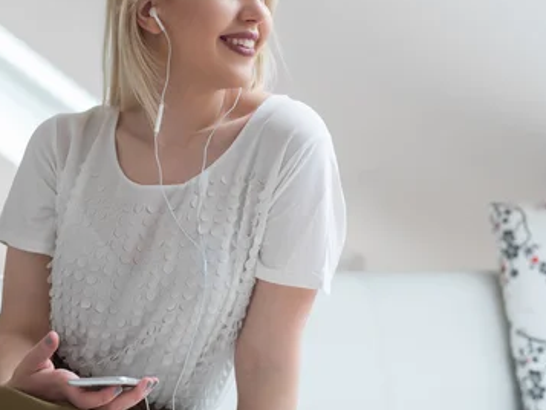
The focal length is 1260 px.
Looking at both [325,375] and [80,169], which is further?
[325,375]

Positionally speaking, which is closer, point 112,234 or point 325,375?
point 112,234

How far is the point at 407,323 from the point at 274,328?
0.89m

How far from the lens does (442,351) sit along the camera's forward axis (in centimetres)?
244

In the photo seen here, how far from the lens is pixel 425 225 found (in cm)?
309

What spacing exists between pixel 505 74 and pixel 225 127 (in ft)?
3.40

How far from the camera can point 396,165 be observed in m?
2.94

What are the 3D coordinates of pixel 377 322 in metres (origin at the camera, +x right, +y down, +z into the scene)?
(0.19, 0.22, 2.37)

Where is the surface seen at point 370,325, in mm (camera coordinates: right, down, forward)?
(182, 224, 2355)

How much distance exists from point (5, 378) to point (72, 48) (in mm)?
1466

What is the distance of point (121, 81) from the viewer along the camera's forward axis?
1739 mm

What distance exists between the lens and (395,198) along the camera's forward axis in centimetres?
304

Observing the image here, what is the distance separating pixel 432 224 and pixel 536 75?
0.67 meters

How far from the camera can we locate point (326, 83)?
108 inches

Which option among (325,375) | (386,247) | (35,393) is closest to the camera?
(35,393)

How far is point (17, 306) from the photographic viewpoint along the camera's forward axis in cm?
167

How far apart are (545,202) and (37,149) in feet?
3.99

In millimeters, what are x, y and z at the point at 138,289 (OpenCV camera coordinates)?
(-169, 106, 1583)

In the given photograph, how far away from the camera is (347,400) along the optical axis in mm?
2270

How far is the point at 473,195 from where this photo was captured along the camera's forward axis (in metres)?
2.96

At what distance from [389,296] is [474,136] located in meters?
0.53

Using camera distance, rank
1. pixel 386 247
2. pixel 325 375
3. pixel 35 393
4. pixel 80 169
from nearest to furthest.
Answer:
pixel 35 393, pixel 80 169, pixel 325 375, pixel 386 247

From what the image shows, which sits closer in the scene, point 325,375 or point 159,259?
point 159,259
